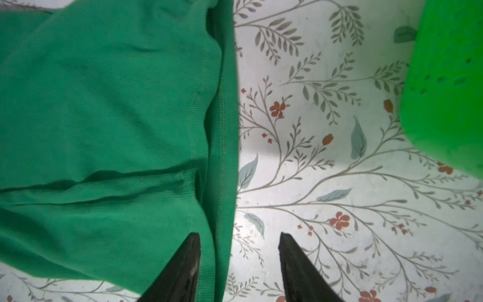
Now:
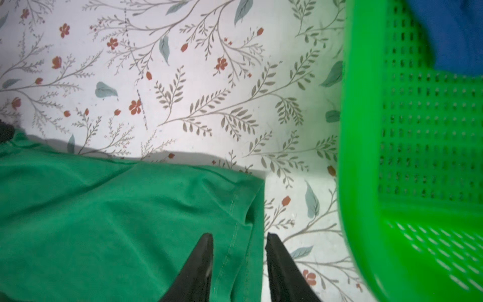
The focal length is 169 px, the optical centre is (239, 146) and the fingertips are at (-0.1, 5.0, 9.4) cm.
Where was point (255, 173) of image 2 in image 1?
[294, 105]
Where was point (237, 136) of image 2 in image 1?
[274, 58]
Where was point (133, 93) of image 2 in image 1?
out of view
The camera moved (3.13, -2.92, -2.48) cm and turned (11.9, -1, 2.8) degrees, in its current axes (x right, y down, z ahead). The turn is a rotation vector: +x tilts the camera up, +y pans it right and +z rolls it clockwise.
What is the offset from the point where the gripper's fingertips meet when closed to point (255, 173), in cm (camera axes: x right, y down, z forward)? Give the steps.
Same point in image 1: (294, 105)
Lens distortion: small
Without the rotation = (294, 105) rotated by (-11.9, 1, -2.8) degrees = (294, 138)
Parallax in x = 294 - 255 = 39 px
Pixels from centre = 294 - 239 = 55 px
Depth = (focal length × move right - pixels from centre × move ahead) / parallax = (169 × 3.13 - 55 × (-2.48)) / 39 = (528.97 - (-136.4)) / 39 = 665.37 / 39 = 17.1 cm
Right of the camera ≈ 1.6 cm
Down from the camera ≈ 2.5 cm
From the fingertips = (right, down, depth) - fingertips = (1.6, 2.5, 17.1) - (-0.1, 5.0, 9.4) = (1.7, -2.5, 7.7) cm
Would closing now pinch that exact spot? no
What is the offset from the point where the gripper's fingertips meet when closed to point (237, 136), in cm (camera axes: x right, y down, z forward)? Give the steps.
Same point in image 1: (274, 58)
Lens distortion: small, but non-square pixels can throw off triangulation
Estimated depth ≈ 17.3 cm
Right of the camera = (x - centre x) × depth / focal length = (237 - 239) × 17.3 / 169 = -0.2 cm
Down from the camera = (y - centre y) × depth / focal length = (136 - 146) × 17.3 / 169 = -1.0 cm
From the fingertips = (right, down, depth) - fingertips = (-0.2, -1.0, 17.3) - (-0.1, 5.0, 9.4) = (-0.1, -6.0, 7.9) cm
Would closing now pinch that exact spot? no
